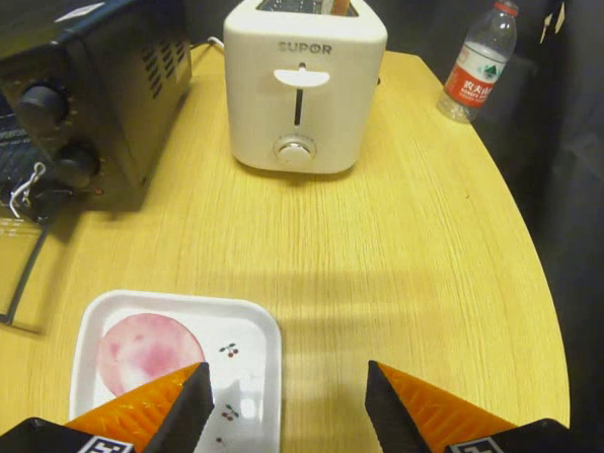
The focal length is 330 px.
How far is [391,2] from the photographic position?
1.680 ft

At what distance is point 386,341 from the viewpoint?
9.05 inches

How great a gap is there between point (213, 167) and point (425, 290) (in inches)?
9.68

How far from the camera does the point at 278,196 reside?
12.33 inches

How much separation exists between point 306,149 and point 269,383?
213 millimetres

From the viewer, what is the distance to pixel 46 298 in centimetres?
22.4

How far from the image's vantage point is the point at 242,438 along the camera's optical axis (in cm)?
17.6

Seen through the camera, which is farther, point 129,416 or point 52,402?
point 52,402

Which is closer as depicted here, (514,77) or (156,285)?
(156,285)

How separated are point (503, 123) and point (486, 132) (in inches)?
1.96

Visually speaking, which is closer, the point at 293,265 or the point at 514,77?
the point at 293,265

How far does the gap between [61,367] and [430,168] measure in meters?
0.43

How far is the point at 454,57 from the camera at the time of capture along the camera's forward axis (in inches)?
24.62

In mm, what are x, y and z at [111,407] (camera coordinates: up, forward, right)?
(-73, 86, -68)

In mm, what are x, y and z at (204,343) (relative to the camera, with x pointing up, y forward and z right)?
(-96, 219, -71)

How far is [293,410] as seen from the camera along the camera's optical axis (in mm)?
192

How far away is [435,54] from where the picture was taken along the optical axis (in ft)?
2.06
